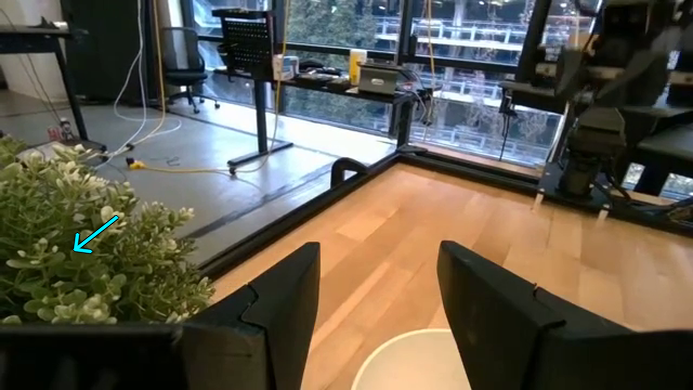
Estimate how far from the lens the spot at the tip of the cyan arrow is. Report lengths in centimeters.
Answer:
17.2 cm
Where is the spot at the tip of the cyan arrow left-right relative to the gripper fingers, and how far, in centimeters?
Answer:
14.7 cm to the left
